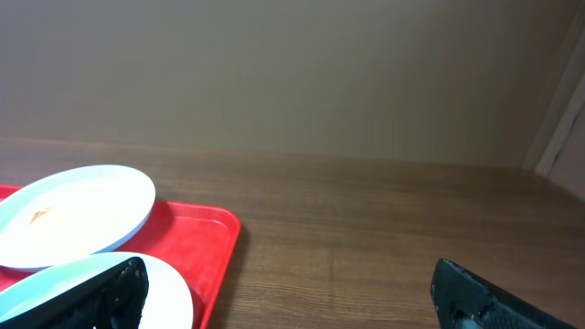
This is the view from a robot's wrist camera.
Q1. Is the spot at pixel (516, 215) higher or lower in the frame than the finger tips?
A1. Higher.

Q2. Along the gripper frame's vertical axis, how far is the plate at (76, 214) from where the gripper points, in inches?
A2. Down: 5.9 in.

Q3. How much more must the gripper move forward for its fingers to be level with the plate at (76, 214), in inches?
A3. 9.8 in.

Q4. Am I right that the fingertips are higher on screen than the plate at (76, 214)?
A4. No.

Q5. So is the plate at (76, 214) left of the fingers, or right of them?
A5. Left.

